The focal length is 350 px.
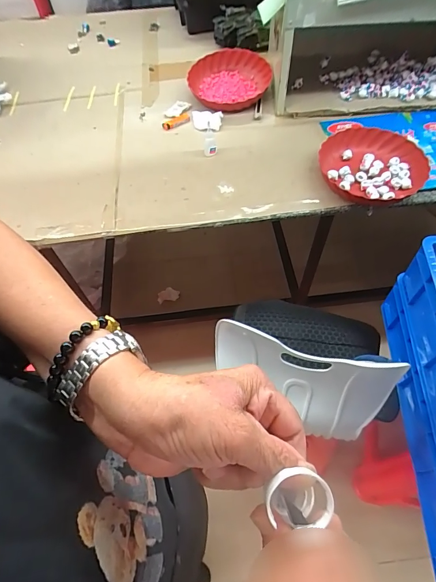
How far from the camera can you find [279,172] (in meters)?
0.880

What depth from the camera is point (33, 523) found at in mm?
178

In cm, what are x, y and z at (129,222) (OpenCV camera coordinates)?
(-20.0, -15.4, 79.3)

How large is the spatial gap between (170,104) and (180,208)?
415 mm

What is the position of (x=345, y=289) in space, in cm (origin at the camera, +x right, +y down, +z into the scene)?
(51.7, -0.7, 141.3)

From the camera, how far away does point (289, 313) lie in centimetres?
91.8

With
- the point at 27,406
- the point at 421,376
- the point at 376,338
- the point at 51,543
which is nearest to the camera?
the point at 51,543

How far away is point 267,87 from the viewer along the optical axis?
1.007 m

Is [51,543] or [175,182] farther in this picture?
[175,182]

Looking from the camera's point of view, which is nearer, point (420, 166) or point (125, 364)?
point (125, 364)

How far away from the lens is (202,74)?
3.489 ft

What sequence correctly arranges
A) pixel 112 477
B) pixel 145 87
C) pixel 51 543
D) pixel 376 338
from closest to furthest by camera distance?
pixel 51 543
pixel 112 477
pixel 376 338
pixel 145 87

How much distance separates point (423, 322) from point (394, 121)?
1.894 ft

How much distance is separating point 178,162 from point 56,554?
843mm

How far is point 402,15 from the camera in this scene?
2.729ft

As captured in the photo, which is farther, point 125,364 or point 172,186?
point 172,186

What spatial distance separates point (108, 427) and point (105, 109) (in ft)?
3.598

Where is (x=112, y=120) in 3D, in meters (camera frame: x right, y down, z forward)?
(-0.307, -0.496, 1.021)

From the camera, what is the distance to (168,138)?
95.7cm

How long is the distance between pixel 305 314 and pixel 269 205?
30.3 centimetres

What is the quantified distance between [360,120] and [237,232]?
2.135 feet

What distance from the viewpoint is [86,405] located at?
8.42 inches

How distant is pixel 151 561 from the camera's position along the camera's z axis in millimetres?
268
